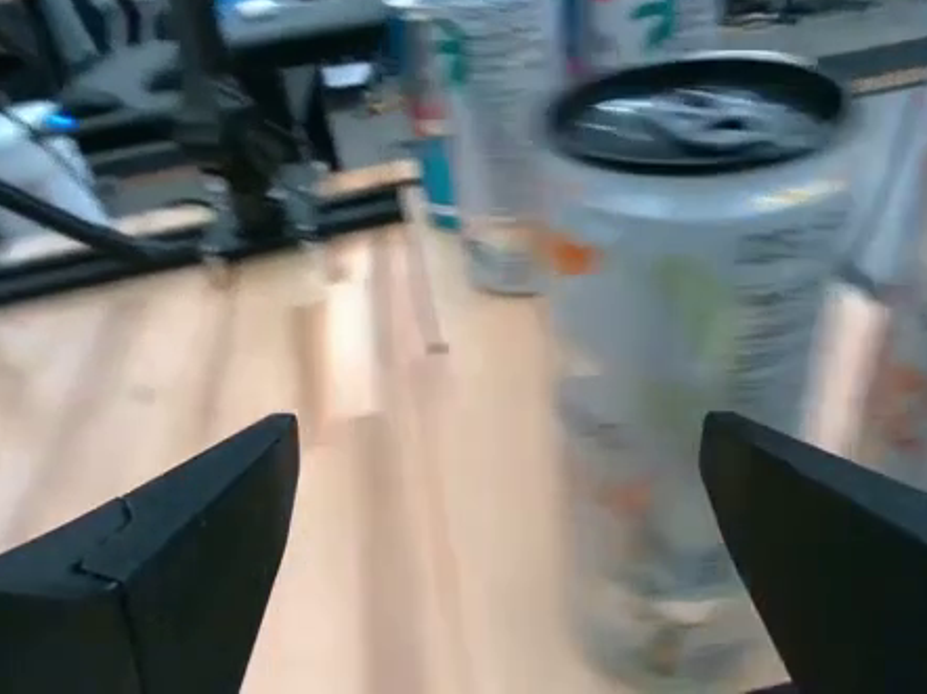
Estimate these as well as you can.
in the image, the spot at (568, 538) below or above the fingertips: below
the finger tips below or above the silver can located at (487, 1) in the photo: below
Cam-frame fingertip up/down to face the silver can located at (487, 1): up
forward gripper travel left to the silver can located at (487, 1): 203 mm
